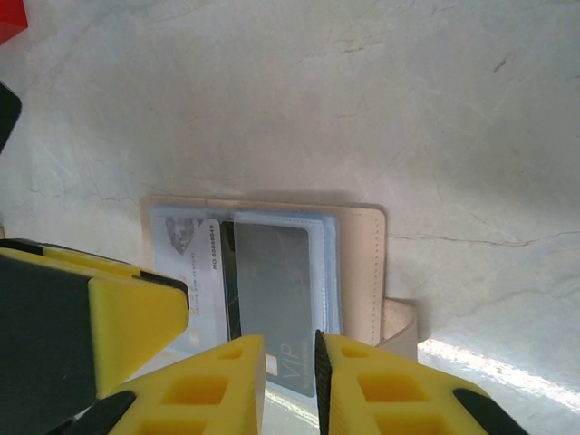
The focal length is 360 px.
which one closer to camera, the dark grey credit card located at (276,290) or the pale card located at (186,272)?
dark grey credit card
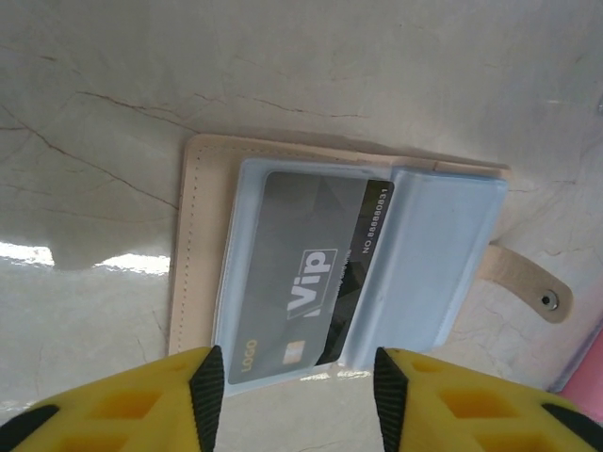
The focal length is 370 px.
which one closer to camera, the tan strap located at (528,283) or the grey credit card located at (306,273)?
grey credit card
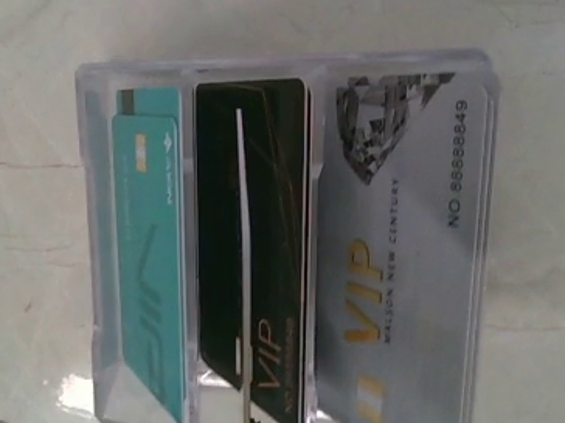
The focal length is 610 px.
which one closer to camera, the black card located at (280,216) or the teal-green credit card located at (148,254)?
black card
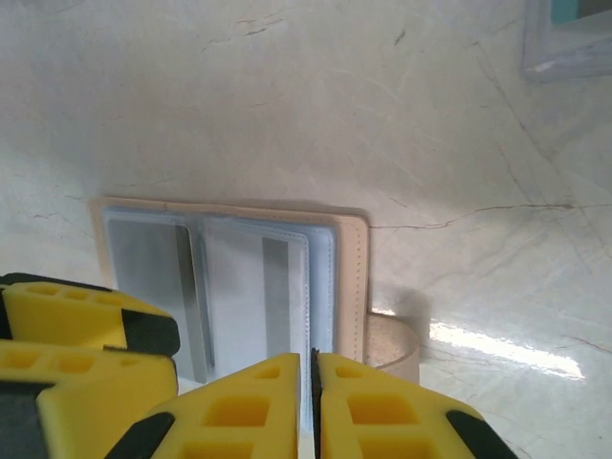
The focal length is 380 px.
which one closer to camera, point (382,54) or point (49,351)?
point (49,351)
